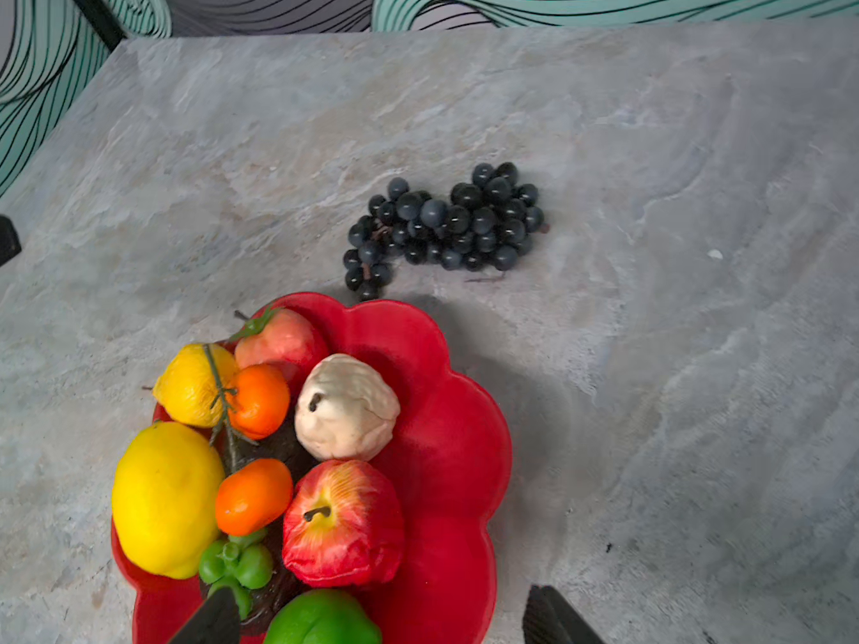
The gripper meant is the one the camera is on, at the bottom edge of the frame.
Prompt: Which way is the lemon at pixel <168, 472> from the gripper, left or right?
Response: left

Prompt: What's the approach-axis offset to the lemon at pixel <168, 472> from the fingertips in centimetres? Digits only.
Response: 14

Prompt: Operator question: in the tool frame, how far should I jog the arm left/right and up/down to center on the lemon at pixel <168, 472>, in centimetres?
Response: left: 12; down: 8

